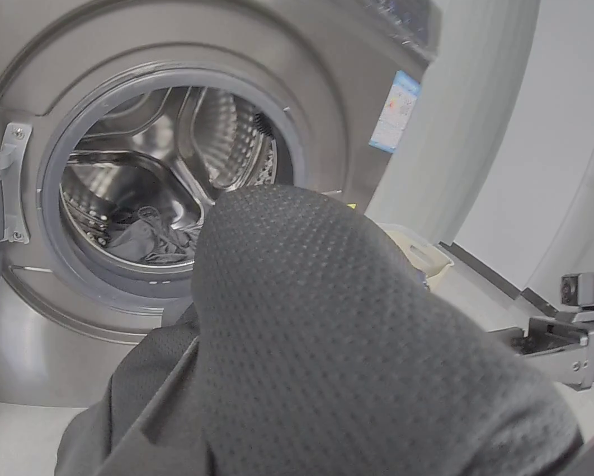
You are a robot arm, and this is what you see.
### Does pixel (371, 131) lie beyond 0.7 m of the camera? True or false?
False.

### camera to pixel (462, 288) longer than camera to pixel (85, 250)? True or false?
True.

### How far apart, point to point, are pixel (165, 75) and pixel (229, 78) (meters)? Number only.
0.063

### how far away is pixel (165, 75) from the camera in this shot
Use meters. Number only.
0.212

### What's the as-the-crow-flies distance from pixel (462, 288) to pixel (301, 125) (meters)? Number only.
1.902

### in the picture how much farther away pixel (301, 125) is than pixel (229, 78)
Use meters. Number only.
0.084

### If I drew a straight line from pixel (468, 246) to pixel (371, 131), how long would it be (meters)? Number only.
2.320

